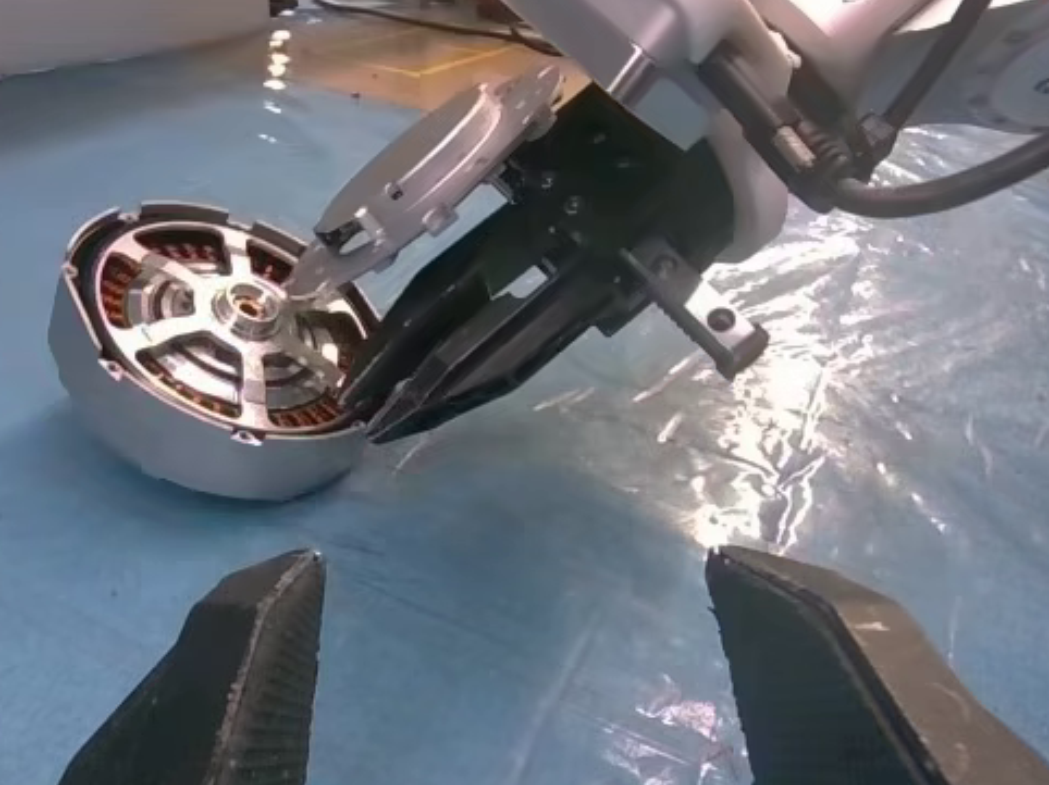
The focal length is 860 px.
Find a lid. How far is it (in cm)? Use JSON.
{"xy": [434, 166], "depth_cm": 18.6}
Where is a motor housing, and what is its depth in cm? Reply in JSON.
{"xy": [205, 362], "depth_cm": 22.0}
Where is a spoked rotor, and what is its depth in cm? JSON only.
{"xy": [225, 322], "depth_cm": 22.5}
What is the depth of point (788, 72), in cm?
16.2
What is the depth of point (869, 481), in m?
0.257
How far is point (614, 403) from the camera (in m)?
0.284
